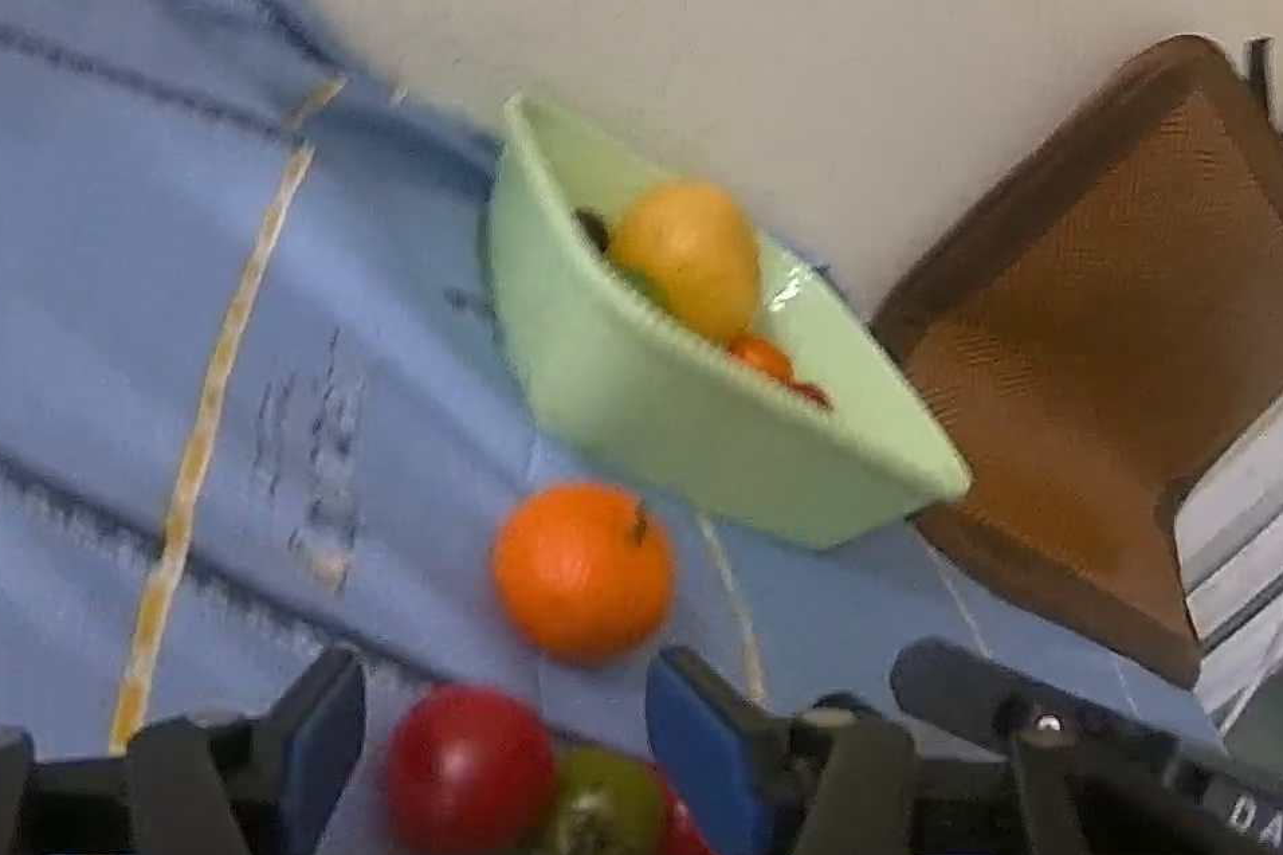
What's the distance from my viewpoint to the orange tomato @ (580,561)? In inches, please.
8.1 inches
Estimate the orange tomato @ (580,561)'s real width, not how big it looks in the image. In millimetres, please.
39 millimetres
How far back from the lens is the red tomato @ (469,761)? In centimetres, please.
15.4 centimetres
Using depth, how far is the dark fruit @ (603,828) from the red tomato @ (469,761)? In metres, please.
0.029 metres
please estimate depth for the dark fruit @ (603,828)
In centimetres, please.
16.3 centimetres
